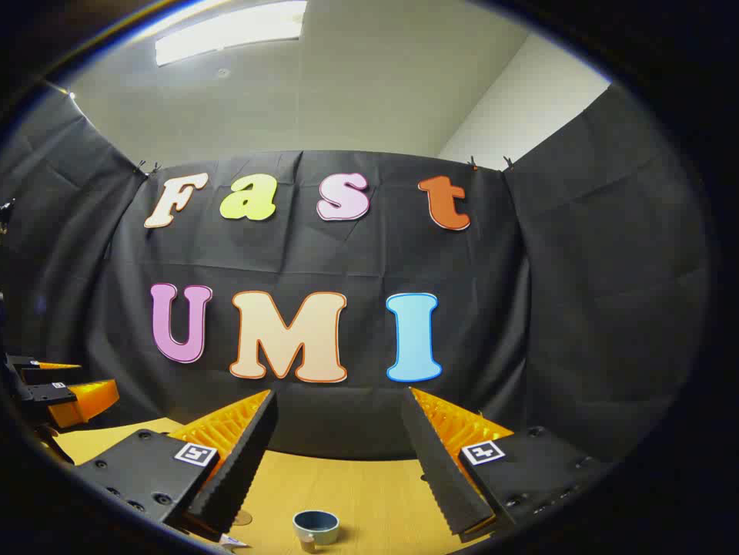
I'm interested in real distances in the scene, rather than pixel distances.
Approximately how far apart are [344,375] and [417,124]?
9.462 feet

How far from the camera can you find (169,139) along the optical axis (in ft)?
5.48

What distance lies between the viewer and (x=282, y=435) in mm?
590

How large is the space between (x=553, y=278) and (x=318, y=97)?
2517 mm

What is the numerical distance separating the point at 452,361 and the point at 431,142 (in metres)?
2.92

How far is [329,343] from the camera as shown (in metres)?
0.72

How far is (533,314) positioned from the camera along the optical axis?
78.7cm

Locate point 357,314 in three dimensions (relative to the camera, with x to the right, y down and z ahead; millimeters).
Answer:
(-36, 130, 765)

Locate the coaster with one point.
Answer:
(242,518)

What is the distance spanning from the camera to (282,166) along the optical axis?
3.376 ft

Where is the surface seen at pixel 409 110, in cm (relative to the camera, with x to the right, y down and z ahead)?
(50.3, -203.5, 207.5)

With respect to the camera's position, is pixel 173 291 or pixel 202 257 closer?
pixel 173 291

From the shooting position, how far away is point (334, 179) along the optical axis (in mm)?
1015

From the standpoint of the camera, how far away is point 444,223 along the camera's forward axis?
967 millimetres

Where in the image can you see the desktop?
(372, 493)

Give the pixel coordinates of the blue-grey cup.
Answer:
[316, 528]

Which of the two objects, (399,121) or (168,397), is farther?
(399,121)

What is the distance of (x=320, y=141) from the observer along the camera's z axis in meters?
2.38

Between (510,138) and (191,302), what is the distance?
2.29m

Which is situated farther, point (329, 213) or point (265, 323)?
point (329, 213)
